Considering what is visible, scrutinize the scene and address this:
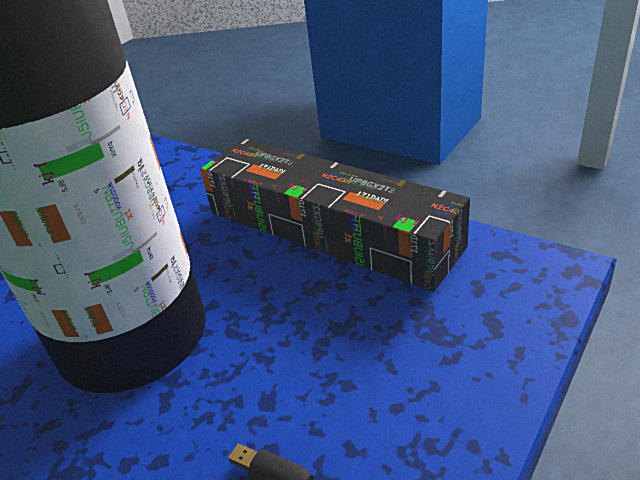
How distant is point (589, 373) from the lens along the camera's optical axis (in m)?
1.09

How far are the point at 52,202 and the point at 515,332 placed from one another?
23.6cm

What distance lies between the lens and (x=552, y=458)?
970 mm

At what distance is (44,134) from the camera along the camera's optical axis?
0.767 feet

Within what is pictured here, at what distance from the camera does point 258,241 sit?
0.41 m

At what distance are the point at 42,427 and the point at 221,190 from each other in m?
0.18

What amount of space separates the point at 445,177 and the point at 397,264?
1.32m

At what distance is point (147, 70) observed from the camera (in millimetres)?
2473

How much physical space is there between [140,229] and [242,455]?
0.11 meters

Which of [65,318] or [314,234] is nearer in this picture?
[65,318]

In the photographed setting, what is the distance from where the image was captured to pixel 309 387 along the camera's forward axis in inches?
12.26

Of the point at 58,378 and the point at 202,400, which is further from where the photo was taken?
the point at 58,378

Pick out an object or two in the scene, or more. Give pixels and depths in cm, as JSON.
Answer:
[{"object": "box", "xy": [341, 210], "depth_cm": 36.3}]

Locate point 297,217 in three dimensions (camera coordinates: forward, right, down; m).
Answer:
(0.388, -0.014, -0.014)

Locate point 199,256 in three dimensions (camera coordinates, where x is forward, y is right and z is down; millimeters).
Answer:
(406, -80, 11)

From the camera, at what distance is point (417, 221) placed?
34.6cm

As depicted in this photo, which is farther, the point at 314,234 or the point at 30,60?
the point at 314,234

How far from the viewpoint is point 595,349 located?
112.9cm
